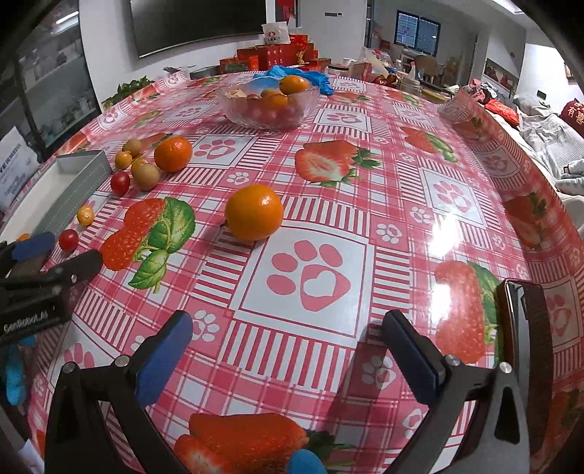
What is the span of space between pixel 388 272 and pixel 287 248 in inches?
2.60

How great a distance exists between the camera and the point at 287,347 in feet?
0.35

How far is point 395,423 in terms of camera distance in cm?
7.9

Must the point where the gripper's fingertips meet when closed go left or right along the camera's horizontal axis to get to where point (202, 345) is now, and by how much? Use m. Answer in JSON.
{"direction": "left", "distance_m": 0.046}

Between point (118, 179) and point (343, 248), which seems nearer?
point (343, 248)

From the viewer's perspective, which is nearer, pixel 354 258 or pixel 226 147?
pixel 354 258

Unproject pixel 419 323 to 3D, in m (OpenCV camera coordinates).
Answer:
(0.078, 0.044, 0.111)

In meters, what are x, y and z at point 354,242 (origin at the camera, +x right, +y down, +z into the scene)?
(0.045, -0.005, 0.144)

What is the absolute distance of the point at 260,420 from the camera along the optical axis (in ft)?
0.27

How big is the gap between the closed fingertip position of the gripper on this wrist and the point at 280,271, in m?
0.02

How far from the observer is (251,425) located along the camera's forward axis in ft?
0.27

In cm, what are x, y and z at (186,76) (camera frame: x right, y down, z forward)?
(-89.1, -155.5, 141.2)

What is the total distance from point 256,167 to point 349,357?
171 millimetres

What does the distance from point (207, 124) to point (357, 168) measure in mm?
216

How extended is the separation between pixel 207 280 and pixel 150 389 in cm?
7.8

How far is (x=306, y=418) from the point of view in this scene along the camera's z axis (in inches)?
3.33

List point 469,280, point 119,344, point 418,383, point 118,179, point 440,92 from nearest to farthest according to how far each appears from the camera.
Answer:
point 418,383
point 119,344
point 469,280
point 118,179
point 440,92

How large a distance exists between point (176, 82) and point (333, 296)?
0.73 metres

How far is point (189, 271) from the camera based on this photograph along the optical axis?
0.13 metres

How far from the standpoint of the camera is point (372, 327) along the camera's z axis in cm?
11.1

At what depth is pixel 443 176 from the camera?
7.77 inches

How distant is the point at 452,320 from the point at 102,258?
10.21 inches

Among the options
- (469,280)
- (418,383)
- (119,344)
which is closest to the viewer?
(418,383)

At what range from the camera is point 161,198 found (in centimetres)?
17.6

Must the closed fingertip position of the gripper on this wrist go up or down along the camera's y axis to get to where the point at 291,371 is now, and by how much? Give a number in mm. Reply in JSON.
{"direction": "down", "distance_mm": 24}

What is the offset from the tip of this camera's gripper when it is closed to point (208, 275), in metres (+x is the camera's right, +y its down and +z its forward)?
(-0.049, -0.021, 0.002)

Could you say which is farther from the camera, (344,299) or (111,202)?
(111,202)
